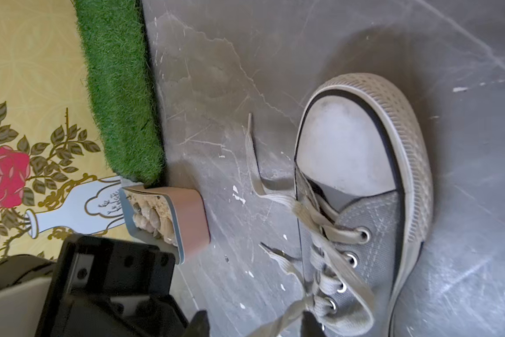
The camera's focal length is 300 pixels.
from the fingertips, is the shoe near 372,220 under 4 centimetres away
No.

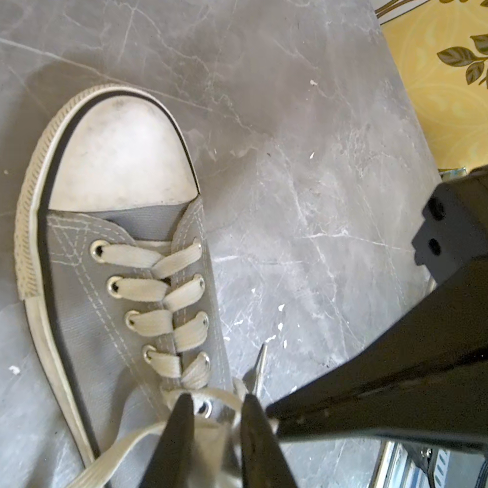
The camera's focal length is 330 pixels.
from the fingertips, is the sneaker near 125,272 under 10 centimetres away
Yes.

